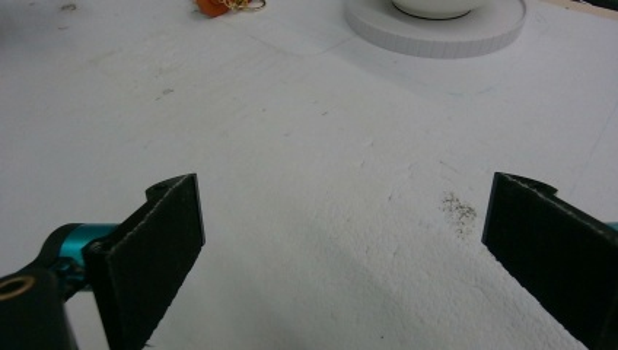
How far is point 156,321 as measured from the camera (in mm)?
69

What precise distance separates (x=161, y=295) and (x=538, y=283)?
9.0 cm

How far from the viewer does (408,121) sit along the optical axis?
0.698 ft

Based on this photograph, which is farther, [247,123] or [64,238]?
[247,123]

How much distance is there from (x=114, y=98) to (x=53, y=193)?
9.1cm

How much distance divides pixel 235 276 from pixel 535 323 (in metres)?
0.132

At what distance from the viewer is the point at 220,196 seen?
17.9cm

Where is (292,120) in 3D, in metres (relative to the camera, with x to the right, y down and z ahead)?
(-0.011, -0.037, 0.217)

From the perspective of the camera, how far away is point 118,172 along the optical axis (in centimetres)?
19.3

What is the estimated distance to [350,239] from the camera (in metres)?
0.159

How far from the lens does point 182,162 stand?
0.196 metres

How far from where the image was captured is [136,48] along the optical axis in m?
0.293

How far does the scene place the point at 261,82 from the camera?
24.8 centimetres

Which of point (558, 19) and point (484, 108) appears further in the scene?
point (558, 19)

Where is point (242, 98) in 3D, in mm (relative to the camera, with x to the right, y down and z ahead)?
(-49, -57, 235)

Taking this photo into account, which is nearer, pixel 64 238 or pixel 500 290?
pixel 64 238

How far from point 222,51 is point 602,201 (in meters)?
0.289
